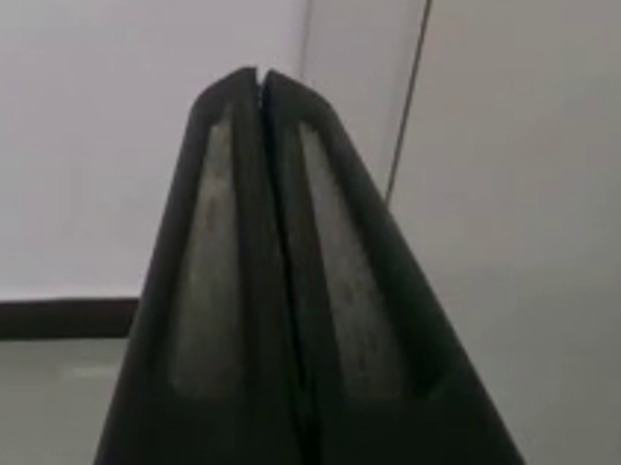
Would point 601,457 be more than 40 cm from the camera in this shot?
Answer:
yes
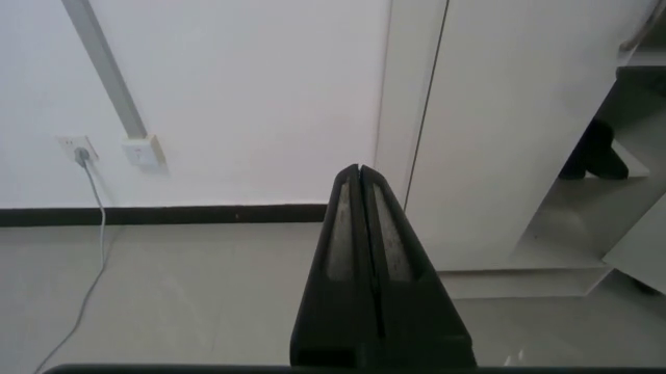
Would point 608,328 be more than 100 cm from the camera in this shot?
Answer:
no
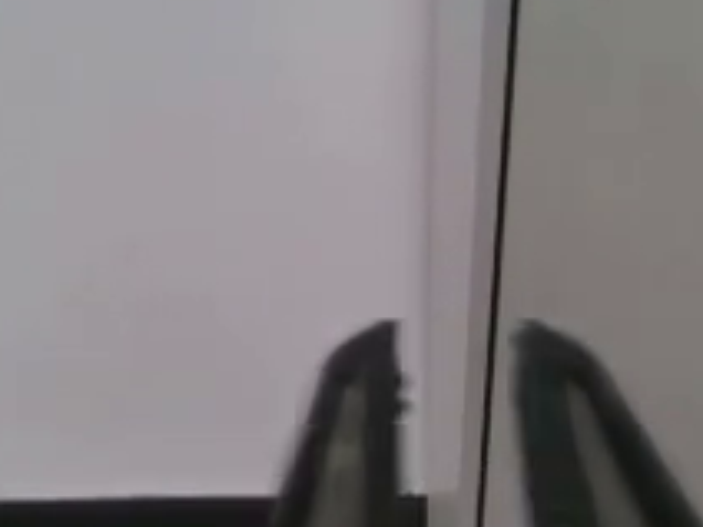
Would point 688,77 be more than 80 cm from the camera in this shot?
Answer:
no
